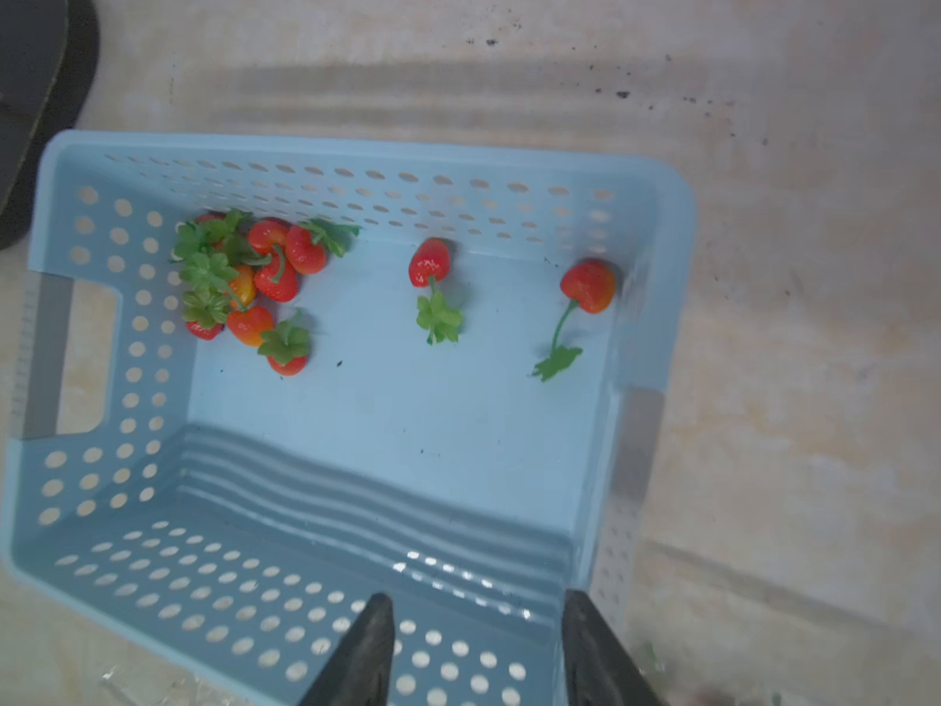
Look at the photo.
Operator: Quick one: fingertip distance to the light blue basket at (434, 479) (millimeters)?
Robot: About 131 millimeters from the light blue basket at (434, 479).
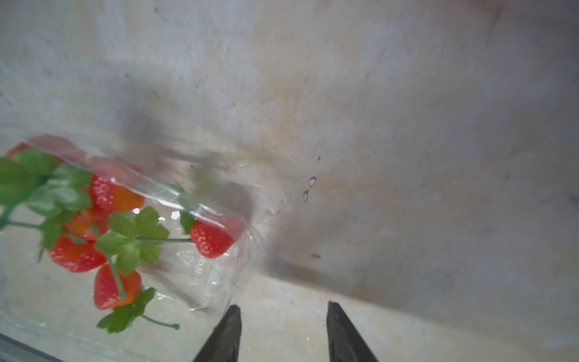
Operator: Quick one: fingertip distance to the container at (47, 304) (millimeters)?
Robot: About 216 millimeters from the container at (47, 304).
